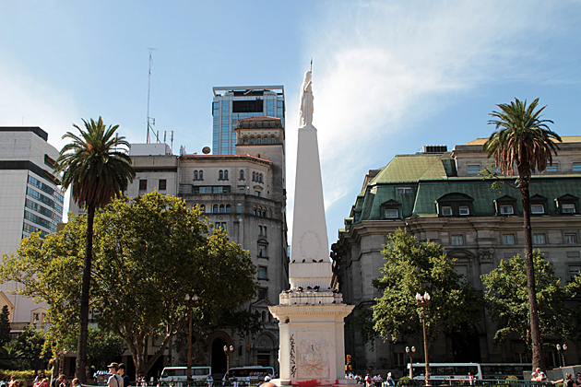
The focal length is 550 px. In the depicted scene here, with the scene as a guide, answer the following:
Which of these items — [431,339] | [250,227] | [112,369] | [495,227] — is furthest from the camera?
[250,227]

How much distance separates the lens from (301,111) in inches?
930

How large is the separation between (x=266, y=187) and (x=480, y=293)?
29.7 m

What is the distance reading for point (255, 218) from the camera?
212 ft

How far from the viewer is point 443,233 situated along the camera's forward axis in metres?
54.4

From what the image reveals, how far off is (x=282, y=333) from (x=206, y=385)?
31.4 ft

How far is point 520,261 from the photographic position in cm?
4641

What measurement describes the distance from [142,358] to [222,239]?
35.6ft

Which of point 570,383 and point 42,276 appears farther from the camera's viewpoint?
point 42,276

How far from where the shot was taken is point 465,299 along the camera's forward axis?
44531mm

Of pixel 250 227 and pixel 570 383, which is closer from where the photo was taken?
pixel 570 383

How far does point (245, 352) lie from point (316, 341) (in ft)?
138

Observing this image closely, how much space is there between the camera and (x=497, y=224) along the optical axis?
54125 millimetres

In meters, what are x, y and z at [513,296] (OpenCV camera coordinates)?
(18.25, 8.42, 45.44)

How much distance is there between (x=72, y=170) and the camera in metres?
31.4

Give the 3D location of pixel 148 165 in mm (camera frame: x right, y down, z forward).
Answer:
(-17022, -3382, 66688)

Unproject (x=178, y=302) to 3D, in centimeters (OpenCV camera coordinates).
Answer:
(-787, 767, 3894)

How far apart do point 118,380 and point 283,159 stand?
209ft

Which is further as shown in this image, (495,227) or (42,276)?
(495,227)

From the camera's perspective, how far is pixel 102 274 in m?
37.2

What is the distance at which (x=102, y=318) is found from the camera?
120 feet

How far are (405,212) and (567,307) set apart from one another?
17190 mm

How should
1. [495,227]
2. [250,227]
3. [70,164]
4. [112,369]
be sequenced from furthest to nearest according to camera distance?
[250,227], [495,227], [70,164], [112,369]
